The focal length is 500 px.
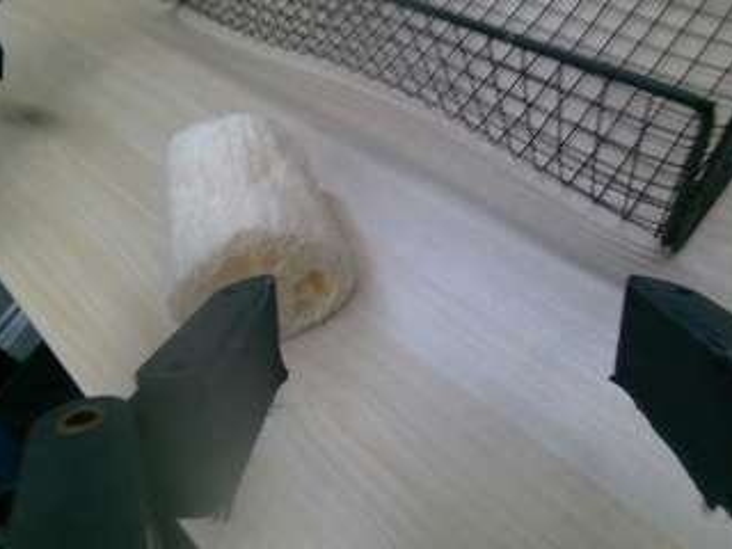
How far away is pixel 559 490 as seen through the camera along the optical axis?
15.7cm

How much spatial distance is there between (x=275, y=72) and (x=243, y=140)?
11.4cm

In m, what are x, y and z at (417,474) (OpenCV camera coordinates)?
(0.019, 0.071, 0.175)

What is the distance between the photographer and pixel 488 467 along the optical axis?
0.168 meters

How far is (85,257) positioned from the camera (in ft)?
0.944

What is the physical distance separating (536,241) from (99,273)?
22.8 centimetres

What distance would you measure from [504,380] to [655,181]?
97mm

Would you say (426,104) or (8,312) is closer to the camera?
(426,104)

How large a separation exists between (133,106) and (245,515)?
264mm

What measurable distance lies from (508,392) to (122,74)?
1.094ft

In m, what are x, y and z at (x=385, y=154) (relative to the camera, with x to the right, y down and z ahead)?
(0.010, -0.057, 0.238)

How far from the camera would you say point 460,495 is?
0.549 ft

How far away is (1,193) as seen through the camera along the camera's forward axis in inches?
13.59

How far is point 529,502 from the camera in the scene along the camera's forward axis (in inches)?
6.26

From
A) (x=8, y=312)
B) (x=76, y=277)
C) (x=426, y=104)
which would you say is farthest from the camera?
(x=8, y=312)

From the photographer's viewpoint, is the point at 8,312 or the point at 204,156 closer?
the point at 204,156

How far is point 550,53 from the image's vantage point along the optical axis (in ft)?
0.428

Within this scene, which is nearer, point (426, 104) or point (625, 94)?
point (625, 94)

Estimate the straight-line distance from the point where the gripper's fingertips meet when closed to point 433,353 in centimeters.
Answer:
8.3

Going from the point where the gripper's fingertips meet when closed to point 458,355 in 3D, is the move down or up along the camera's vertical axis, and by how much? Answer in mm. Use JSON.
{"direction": "down", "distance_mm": 24}

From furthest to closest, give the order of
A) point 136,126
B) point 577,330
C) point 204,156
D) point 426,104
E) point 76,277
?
1. point 136,126
2. point 76,277
3. point 426,104
4. point 204,156
5. point 577,330

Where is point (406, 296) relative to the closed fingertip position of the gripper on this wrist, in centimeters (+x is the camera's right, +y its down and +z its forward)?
(-0.1, 0.3, 9.3)

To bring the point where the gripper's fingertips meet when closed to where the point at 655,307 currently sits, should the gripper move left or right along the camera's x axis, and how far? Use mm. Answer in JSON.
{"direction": "right", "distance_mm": 32}

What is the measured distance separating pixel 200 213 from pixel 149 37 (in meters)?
0.249

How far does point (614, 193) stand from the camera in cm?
18.8

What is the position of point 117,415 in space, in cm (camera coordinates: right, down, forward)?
(-3.1, 1.8, 6.5)

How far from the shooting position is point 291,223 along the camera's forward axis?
0.174 meters
